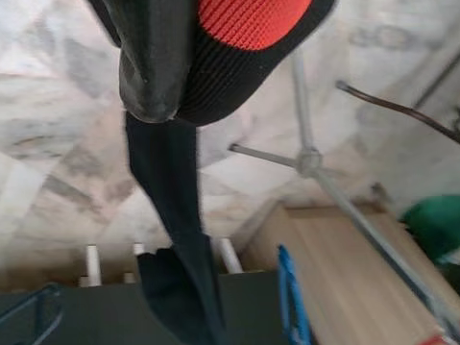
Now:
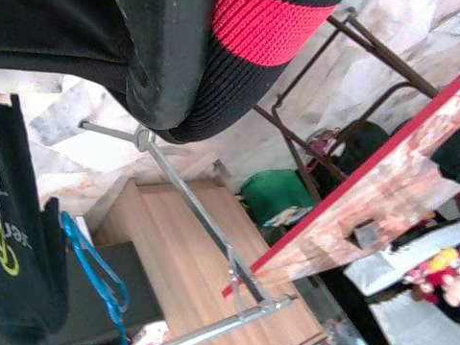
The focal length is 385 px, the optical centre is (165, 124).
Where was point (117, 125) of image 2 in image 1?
[270, 148]
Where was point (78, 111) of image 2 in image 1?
[228, 135]
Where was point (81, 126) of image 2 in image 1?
[231, 149]
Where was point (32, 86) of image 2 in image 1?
hidden
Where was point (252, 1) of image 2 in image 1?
moved
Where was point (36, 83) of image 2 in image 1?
hidden
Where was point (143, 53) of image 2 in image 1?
on the gripper
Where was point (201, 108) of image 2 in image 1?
on the gripper
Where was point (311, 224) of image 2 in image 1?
out of view
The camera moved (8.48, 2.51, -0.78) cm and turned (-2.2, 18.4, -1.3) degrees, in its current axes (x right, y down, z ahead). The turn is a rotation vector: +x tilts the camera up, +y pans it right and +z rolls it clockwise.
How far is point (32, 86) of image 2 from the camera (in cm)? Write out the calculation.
Match in image 1: hidden, so can't triangulate
Depth by eye ≈ 107.3 cm
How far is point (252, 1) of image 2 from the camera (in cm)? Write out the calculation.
Match in image 1: it moved, so can't triangulate
Depth by eye ≈ 6.0 cm
